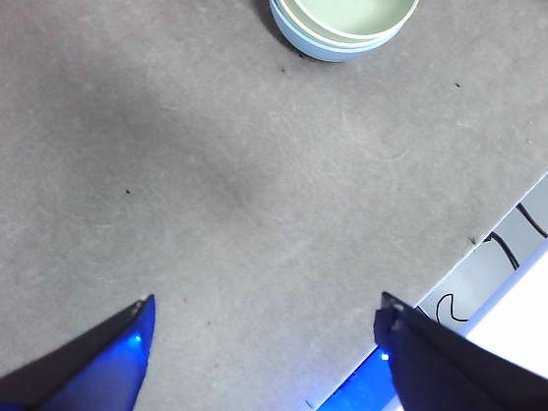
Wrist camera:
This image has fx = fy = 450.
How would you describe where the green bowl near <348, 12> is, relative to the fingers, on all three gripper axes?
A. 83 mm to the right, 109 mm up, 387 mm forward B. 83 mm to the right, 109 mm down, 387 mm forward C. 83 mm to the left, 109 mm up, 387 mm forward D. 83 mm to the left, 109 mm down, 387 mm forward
A
